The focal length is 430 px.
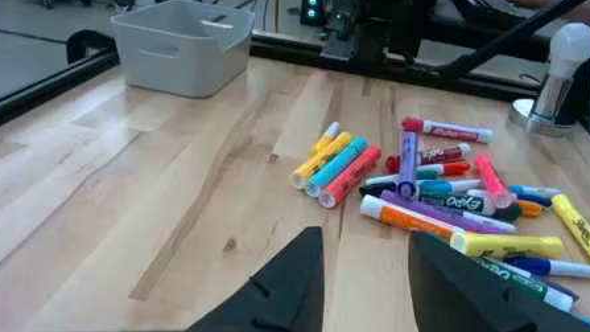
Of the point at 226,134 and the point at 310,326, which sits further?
the point at 226,134

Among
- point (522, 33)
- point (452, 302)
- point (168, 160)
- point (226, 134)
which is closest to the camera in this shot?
point (452, 302)

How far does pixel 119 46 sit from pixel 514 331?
59.7 cm

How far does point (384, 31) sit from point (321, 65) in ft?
0.41

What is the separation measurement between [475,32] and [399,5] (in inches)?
8.66

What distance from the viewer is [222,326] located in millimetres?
62

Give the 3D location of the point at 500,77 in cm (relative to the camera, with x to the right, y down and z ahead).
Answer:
(37.2, -16.0, 74.3)

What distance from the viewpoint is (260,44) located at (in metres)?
0.76

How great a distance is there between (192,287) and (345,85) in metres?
0.42

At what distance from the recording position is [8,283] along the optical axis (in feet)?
0.97

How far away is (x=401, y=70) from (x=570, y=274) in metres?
0.48

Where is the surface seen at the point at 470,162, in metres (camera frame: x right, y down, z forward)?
(0.222, -0.005, 0.524)

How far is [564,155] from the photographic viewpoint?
1.790 ft

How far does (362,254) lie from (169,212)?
169mm

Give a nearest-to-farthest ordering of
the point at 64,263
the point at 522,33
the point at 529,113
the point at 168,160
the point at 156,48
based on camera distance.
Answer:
1. the point at 64,263
2. the point at 168,160
3. the point at 156,48
4. the point at 529,113
5. the point at 522,33

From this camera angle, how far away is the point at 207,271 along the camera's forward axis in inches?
12.65

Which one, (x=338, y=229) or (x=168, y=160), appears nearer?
(x=338, y=229)

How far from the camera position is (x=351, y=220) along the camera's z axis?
1.294 feet

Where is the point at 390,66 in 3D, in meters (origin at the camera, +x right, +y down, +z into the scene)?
(0.172, -0.179, 0.763)

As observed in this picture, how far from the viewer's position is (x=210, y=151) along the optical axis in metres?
0.47

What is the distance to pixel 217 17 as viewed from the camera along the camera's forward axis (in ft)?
2.36

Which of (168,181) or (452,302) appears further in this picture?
(168,181)

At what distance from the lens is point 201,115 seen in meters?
0.53
